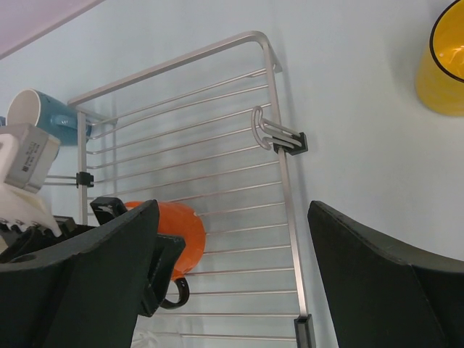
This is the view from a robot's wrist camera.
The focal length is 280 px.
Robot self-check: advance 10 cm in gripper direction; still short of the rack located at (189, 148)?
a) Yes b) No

a) Yes

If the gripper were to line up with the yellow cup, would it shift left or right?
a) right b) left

a) right

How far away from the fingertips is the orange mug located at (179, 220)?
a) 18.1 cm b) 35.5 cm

a) 18.1 cm

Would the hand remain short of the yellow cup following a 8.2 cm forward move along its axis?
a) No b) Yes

b) Yes

